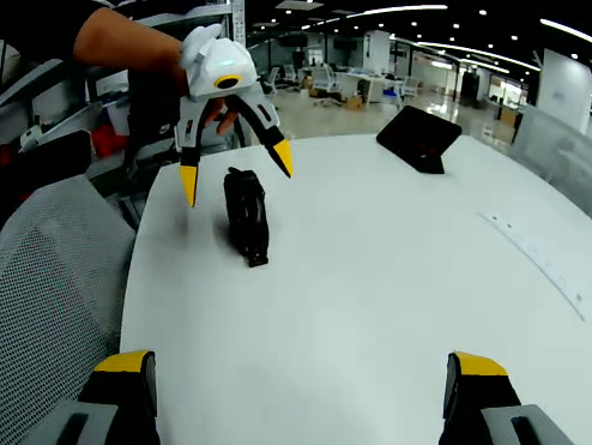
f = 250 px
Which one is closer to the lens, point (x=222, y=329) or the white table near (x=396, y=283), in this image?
Point (x=222, y=329).
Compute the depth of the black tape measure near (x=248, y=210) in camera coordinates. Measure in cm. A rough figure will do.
29 cm.
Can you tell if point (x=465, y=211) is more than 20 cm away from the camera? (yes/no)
Yes.
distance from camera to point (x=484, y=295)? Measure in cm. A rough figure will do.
24 cm.
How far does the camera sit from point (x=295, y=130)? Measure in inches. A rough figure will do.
123 in.
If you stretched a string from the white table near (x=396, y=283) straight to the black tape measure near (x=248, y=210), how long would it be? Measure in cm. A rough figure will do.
19 cm.
